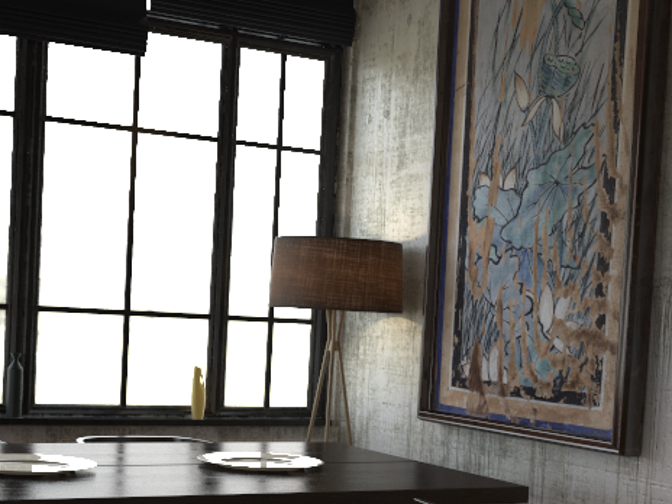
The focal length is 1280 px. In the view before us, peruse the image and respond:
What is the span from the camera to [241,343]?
303 inches

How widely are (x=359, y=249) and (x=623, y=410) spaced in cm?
190

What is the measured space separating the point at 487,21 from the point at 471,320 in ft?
5.03

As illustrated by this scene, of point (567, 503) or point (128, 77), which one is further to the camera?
point (128, 77)

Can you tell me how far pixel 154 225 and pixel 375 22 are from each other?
1803 mm

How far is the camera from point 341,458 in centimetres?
574

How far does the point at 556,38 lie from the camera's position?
6187 mm

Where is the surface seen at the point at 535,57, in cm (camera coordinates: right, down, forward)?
(97, -94, 632)

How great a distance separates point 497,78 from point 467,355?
55.5 inches

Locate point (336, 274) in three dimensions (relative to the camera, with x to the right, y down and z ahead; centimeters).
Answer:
(0, 12, 681)

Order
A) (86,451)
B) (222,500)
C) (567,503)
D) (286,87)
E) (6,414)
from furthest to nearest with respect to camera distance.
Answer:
1. (286,87)
2. (6,414)
3. (567,503)
4. (86,451)
5. (222,500)

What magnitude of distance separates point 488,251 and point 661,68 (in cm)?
139

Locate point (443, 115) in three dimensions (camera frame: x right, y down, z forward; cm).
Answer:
(58, -72, 693)

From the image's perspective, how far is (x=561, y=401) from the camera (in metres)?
5.93

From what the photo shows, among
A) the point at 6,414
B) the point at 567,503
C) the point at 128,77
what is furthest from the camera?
the point at 128,77

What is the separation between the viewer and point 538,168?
6232 mm

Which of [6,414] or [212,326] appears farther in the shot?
[212,326]

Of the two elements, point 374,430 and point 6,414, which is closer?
point 6,414

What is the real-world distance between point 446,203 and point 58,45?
2293mm

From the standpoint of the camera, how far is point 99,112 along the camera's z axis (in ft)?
23.9

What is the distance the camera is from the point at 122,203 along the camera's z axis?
24.1 ft

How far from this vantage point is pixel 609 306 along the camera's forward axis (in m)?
5.70

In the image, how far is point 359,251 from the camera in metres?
6.85
